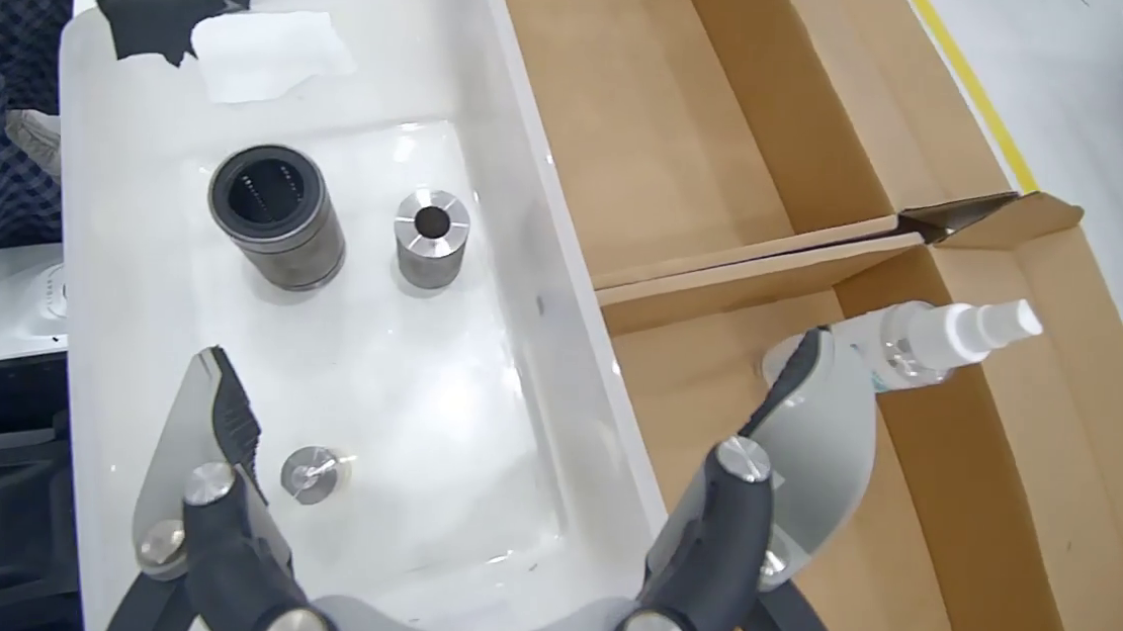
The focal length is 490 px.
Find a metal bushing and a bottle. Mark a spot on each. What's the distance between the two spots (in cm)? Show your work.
Metal bushing: pixel (268, 200), depth: about 25.3 cm
Bottle: pixel (912, 345), depth: about 20.7 cm
Difference across the image: about 31.6 cm
Depth difference = 25.3 - 20.7 = 4.6 cm
Total distance = sqrt(difference across the image^2 + depth difference^2) = sqrt(31.6^2 + 4.6^2) = 31.9 cm
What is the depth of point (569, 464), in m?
0.25
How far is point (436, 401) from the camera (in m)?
0.28
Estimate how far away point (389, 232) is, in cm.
29.6
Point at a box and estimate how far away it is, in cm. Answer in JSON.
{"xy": [772, 159], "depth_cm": 33.9}
